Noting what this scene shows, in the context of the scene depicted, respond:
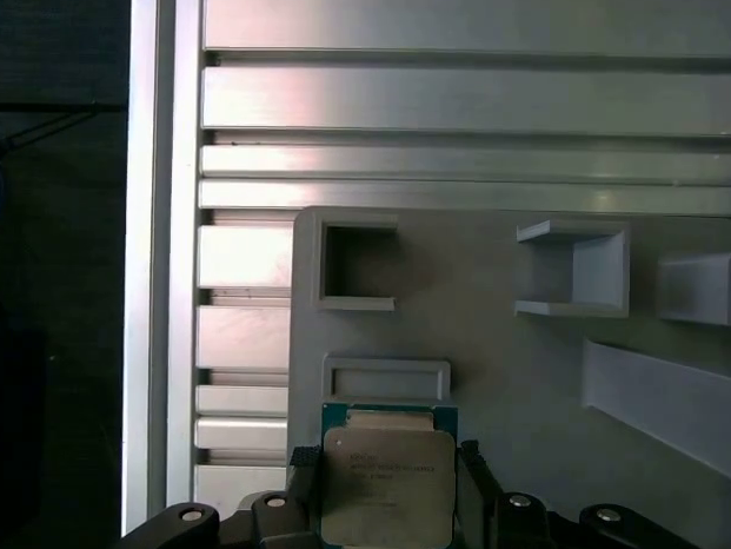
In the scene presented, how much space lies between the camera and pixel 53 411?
42.02 inches

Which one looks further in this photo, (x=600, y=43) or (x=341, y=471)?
(x=600, y=43)

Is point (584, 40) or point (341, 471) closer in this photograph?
point (341, 471)

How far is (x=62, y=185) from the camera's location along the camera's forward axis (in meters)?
1.086

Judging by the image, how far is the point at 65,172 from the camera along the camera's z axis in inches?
42.80

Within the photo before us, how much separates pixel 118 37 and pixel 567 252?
1.247 m

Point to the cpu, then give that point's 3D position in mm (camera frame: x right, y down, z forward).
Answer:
(390, 478), at (8, 65, 148)

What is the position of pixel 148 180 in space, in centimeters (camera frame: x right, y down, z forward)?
(-10.8, -4.7, 23.1)

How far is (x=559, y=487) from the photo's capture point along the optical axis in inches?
8.81

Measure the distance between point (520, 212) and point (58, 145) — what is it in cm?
120.9

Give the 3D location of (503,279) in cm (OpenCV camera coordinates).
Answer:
(6.6, 0.3, 22.5)

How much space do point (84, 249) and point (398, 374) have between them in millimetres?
1107

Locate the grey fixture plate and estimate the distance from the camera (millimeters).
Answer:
[514,366], 224 millimeters

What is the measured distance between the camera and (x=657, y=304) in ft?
0.738

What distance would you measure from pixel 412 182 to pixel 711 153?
15.0 cm

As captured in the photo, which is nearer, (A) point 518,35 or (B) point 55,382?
(A) point 518,35

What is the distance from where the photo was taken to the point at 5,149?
97.1cm

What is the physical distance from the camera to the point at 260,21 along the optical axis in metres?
0.233

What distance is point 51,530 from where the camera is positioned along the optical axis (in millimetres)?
1062
